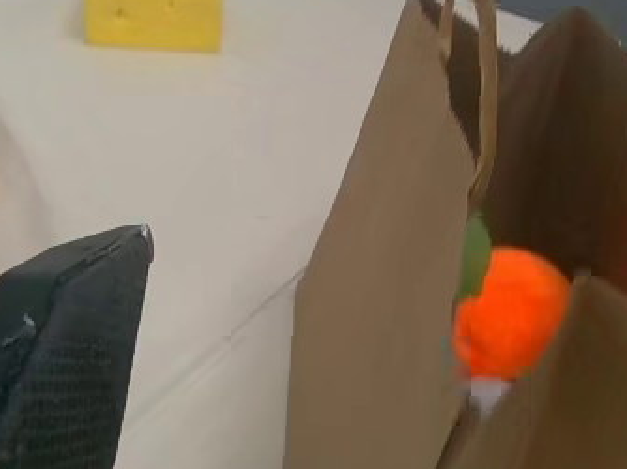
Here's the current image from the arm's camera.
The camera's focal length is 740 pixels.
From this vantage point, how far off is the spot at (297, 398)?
Depth: 27.7 cm.
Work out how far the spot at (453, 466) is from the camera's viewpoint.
Maybe 11.8 cm.
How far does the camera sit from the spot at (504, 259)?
The spot at (504, 259) sits about 24.6 cm away.
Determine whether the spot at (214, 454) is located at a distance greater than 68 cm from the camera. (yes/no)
No.
